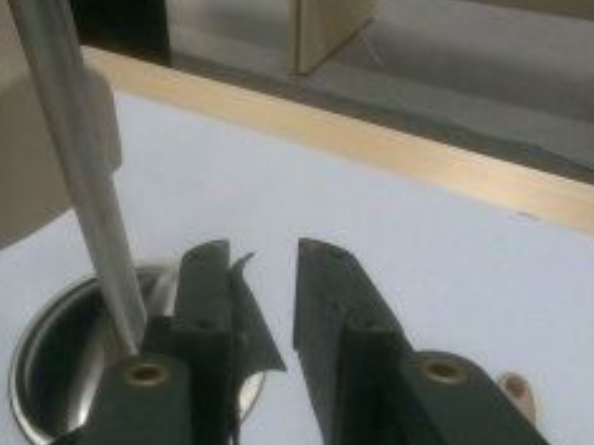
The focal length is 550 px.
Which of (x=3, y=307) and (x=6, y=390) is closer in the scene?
(x=6, y=390)

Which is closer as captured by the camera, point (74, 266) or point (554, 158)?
point (74, 266)

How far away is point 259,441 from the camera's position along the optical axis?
0.898 feet

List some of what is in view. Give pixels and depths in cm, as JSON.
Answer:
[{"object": "blade", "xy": [16, 173], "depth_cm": 24.5}, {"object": "pole", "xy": [64, 122], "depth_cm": 19.8}]

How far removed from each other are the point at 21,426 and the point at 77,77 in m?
0.187

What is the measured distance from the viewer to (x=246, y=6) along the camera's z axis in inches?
96.38

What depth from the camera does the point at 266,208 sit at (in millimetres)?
406

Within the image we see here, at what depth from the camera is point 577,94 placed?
193.1 cm

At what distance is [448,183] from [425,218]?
7.4cm

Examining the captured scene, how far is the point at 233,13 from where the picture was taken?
7.842 feet

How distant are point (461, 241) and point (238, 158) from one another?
0.181 metres

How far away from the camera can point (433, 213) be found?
16.07 inches

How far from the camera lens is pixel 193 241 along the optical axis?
1.239 ft

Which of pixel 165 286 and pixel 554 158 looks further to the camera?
pixel 554 158

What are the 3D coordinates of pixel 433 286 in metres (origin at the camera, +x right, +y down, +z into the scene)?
(0.083, 0.041, 0.356)

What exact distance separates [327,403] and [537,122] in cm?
188.6

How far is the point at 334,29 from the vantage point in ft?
6.761

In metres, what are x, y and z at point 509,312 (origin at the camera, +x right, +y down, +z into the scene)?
(0.124, 0.054, 0.345)
